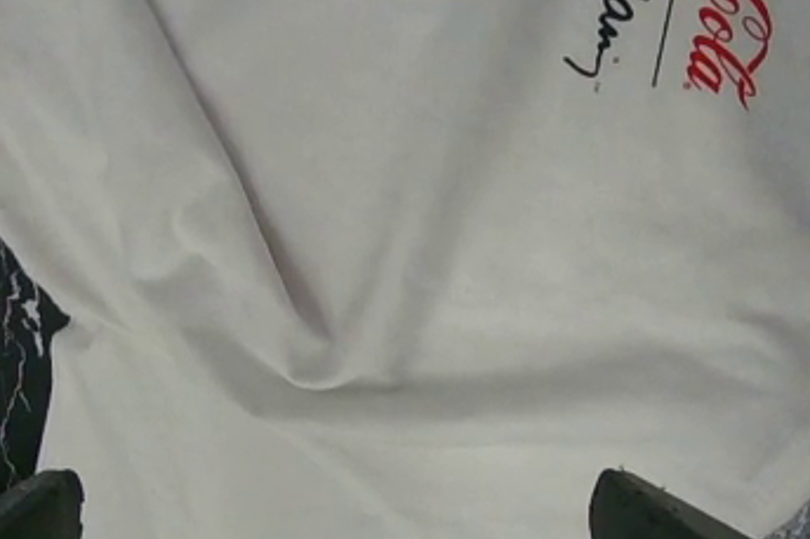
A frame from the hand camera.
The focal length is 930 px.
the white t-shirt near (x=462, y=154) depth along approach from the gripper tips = 16 centimeters.
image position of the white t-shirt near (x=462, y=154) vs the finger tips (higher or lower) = Higher.
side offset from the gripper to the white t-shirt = Right by 4 centimeters.
